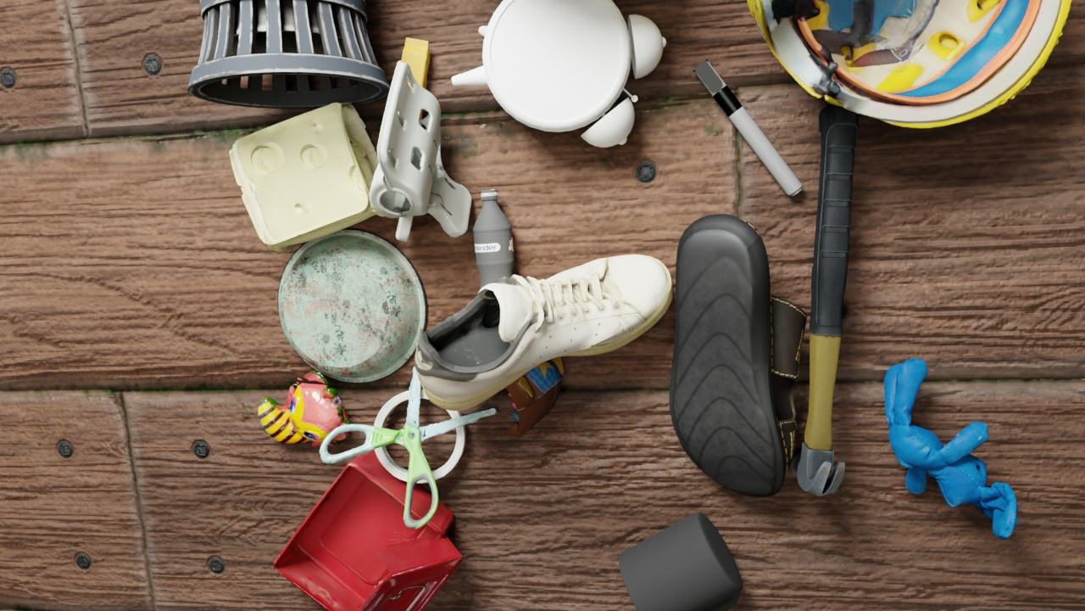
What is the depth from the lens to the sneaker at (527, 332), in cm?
66.9
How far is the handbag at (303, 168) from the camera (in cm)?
72.1
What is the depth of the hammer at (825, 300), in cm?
65.9
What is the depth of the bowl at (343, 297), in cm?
76.2
